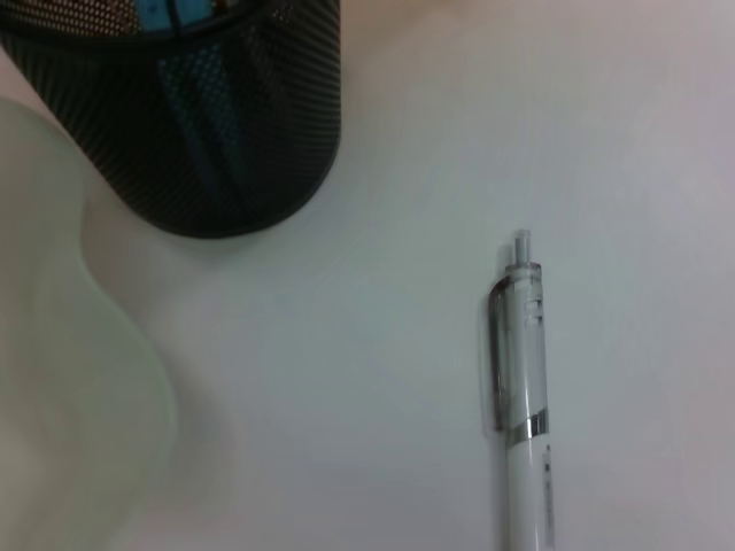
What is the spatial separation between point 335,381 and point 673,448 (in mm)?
100

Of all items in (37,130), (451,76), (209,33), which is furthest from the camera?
(451,76)

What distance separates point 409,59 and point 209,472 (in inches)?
5.89

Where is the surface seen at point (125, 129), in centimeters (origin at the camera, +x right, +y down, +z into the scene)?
(-5.2, -3.3, 15.6)

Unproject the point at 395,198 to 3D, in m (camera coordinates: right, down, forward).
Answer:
(0.011, -0.026, 0.226)

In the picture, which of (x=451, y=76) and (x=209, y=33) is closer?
(x=209, y=33)

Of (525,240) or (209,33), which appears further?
(525,240)

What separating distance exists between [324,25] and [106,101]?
51 mm

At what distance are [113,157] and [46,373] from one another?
0.07 metres

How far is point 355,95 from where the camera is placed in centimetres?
23.7

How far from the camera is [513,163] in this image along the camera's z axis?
0.23 m

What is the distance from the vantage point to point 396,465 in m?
0.20

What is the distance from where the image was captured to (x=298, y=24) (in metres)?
0.15

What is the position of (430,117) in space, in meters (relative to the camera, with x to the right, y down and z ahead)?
(0.023, -0.054, 0.235)

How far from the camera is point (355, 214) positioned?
0.737 ft

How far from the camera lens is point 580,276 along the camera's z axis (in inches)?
8.64

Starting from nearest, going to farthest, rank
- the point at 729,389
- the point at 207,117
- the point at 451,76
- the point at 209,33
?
the point at 209,33 → the point at 207,117 → the point at 729,389 → the point at 451,76

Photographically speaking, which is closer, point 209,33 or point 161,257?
point 209,33

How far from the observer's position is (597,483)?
0.20 m

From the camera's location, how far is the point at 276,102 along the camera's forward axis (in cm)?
16.5

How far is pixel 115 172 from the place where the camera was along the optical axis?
0.19 meters

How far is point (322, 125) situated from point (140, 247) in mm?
70

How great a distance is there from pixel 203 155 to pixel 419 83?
9.7cm
